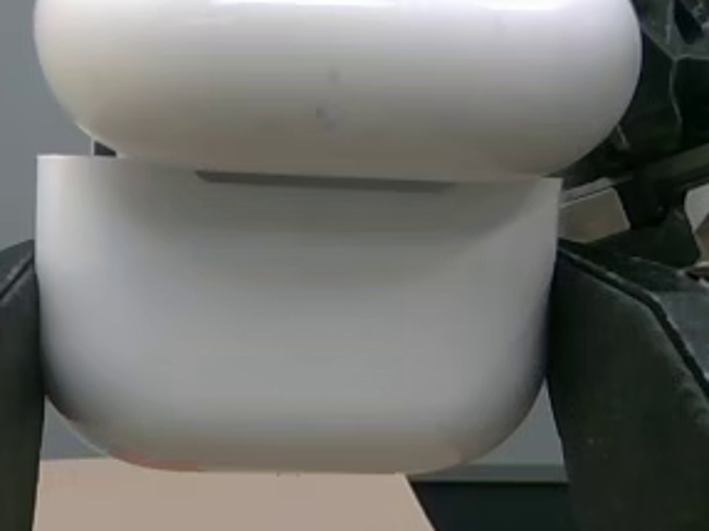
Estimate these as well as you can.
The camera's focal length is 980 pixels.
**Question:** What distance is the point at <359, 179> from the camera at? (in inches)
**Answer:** I'd say 3.4 inches.

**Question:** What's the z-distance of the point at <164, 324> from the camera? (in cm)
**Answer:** 8.7 centimetres or so.

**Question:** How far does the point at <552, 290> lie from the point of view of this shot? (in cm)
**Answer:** Roughly 9.9 centimetres.

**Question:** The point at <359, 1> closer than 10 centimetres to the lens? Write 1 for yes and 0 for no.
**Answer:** 1

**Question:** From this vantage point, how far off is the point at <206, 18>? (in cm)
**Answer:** Around 7.0 centimetres.

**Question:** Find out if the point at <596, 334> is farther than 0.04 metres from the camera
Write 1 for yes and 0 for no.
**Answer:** 1

